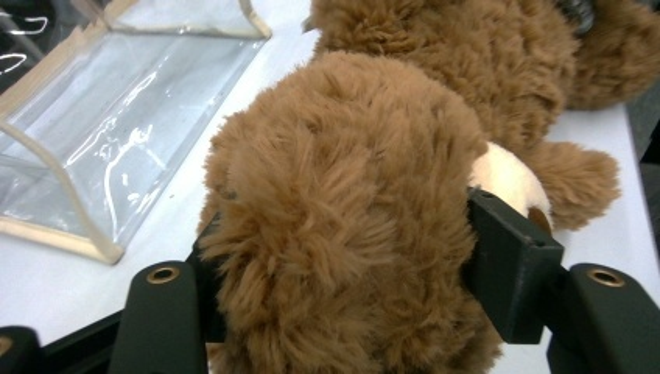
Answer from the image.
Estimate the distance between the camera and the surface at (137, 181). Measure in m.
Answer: 0.252 m.
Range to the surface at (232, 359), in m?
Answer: 0.073 m.
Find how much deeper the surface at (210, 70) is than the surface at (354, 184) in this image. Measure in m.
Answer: 0.239 m.
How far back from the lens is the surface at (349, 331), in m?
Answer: 0.075 m.
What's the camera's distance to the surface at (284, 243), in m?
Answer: 0.074 m.
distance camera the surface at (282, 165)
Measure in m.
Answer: 0.079 m.
